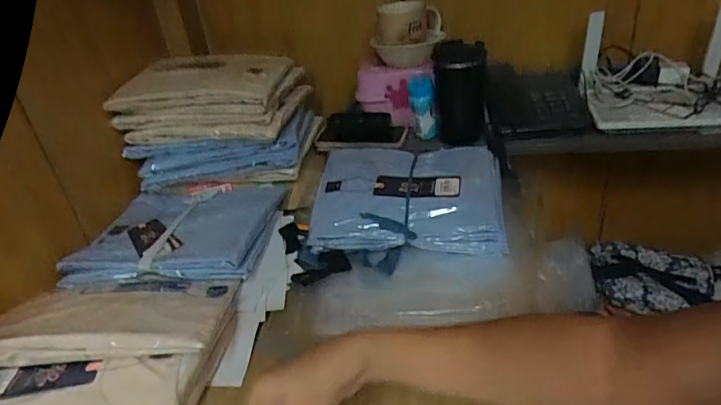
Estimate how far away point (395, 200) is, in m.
0.678
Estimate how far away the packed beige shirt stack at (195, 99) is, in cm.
81.3
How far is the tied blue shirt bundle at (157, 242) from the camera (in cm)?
71.3
